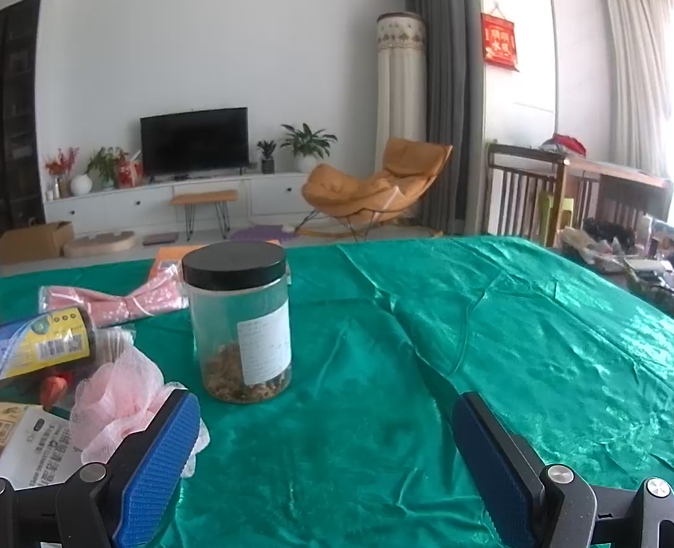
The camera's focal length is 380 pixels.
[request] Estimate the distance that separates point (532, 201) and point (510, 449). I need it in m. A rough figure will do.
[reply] 2.4
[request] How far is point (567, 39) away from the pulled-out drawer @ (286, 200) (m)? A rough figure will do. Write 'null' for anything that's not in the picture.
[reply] null
